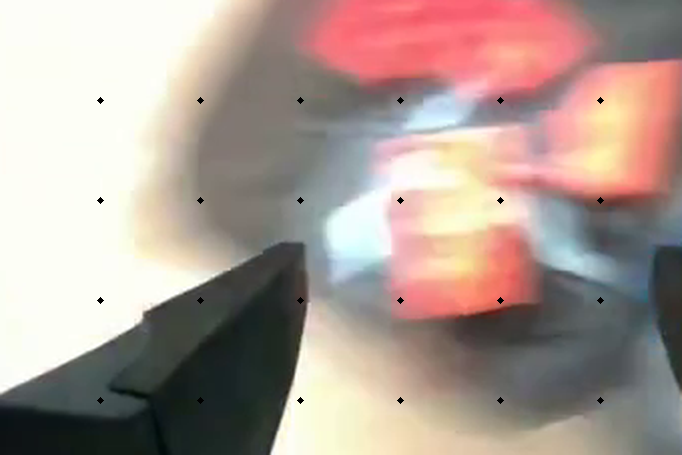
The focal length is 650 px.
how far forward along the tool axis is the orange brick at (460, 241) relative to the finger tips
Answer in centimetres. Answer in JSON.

{"result_cm": 11.5}

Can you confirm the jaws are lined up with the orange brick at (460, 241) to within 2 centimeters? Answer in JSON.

{"result": false}

